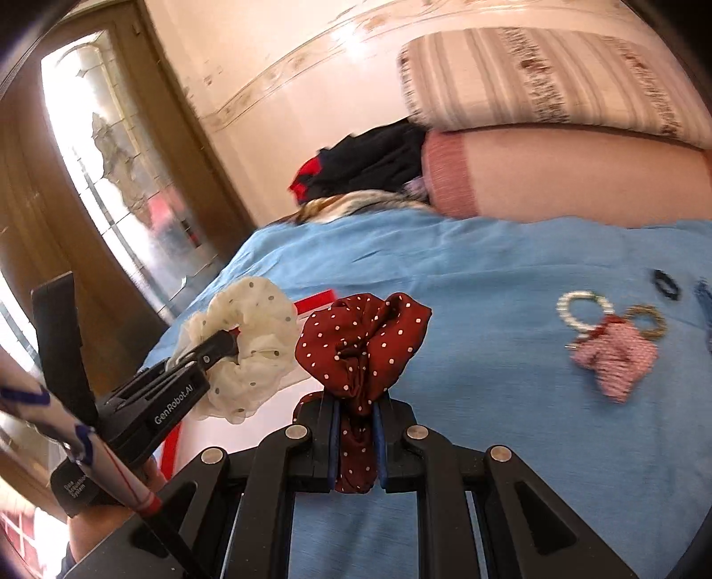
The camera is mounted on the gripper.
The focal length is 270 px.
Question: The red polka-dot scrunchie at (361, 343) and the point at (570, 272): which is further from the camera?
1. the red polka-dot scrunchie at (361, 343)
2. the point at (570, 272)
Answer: 2.

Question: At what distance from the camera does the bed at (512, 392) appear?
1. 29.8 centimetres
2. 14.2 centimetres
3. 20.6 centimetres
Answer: 3.

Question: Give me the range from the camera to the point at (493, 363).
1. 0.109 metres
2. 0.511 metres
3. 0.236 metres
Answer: 3.

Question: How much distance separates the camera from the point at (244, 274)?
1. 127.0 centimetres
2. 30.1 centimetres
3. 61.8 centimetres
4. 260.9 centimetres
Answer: 3.

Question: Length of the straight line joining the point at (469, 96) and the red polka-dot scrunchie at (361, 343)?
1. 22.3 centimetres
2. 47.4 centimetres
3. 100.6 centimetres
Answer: 2.

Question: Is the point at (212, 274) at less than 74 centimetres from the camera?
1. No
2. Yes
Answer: 1.

